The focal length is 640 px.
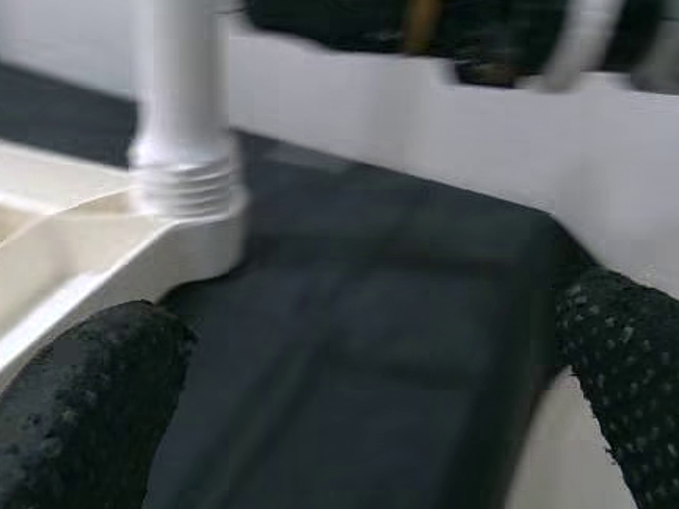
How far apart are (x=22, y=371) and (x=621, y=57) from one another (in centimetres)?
22.1

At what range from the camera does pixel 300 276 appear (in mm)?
361

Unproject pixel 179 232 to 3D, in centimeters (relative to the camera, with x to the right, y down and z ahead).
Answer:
(-8.2, -1.1, 32.7)

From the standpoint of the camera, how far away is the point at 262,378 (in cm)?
29.5

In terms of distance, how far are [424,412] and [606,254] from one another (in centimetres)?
21.9

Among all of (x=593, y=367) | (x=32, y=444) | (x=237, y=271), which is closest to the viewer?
(x=32, y=444)

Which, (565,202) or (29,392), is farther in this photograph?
(565,202)

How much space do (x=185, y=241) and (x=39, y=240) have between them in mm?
70

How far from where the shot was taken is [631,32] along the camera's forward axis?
21.7cm

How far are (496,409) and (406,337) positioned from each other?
58 millimetres

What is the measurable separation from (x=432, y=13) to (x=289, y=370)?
170 mm

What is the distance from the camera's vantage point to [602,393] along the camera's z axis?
90 millimetres

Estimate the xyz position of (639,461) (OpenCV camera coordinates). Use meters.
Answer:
(0.037, 0.026, 0.079)

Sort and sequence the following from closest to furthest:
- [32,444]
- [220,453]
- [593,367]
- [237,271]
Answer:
[32,444]
[593,367]
[220,453]
[237,271]

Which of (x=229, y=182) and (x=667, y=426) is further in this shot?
(x=229, y=182)

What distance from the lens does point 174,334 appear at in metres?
0.097

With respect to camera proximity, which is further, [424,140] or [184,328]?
[424,140]

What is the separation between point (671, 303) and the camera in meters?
0.087

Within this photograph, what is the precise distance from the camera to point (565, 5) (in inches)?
8.37

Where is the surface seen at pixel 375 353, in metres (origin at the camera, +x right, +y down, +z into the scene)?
(0.018, 0.050, 0.322)

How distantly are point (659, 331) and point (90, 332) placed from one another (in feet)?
0.234

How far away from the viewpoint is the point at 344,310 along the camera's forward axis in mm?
344

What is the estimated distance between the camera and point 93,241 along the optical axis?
1.057 feet
